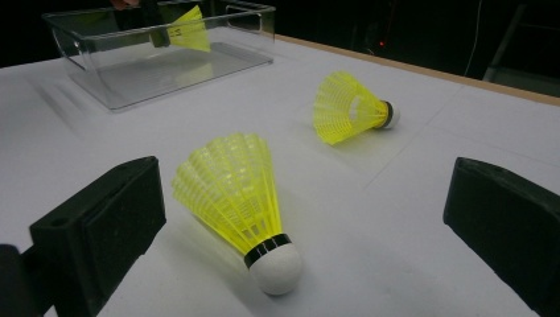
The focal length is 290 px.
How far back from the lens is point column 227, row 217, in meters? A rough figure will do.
Maybe 0.15 m.

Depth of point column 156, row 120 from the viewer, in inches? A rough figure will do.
Approximately 11 in.

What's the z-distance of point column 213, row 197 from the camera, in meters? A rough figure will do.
Depth: 0.15 m.

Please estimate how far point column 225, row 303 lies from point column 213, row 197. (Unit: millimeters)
54 mm or so.

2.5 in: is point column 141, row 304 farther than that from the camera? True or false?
true

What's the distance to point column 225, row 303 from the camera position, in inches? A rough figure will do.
Close to 6 in.

